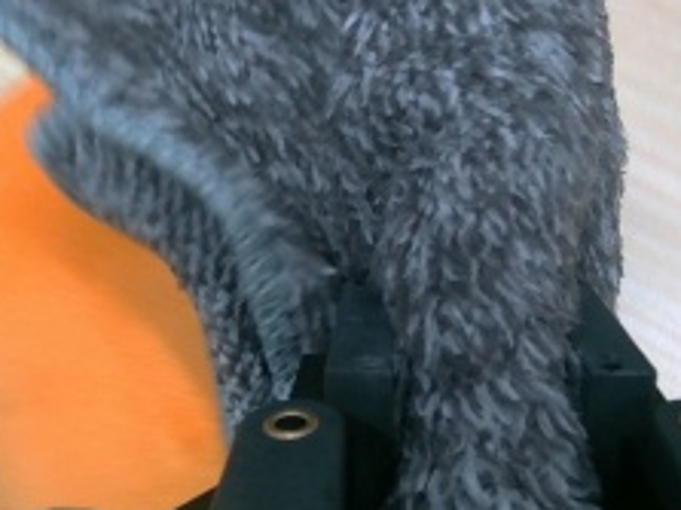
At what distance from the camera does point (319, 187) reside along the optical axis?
0.099 meters

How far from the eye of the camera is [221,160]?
4.04 inches

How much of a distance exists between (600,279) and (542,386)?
36mm

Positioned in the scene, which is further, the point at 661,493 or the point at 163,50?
the point at 163,50

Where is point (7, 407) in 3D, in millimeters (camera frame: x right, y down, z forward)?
(-51, 24, 107)

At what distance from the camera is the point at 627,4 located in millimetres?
274

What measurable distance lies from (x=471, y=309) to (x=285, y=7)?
0.195 ft

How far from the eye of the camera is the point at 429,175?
0.086m

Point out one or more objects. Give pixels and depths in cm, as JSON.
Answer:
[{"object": "grey cloth", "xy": [401, 138], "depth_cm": 9.2}]

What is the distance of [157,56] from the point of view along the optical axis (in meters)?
0.112

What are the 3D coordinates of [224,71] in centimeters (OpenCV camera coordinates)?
(-1.8, -2.9, 10.8)

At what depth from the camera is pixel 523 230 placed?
0.079 meters

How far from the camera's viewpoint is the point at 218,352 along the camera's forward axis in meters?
0.101

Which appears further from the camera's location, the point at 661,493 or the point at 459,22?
the point at 459,22

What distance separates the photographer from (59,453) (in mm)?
105

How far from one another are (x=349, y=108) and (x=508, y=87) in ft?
0.075

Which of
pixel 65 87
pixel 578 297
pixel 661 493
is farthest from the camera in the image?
pixel 65 87

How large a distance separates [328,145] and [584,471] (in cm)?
5.7
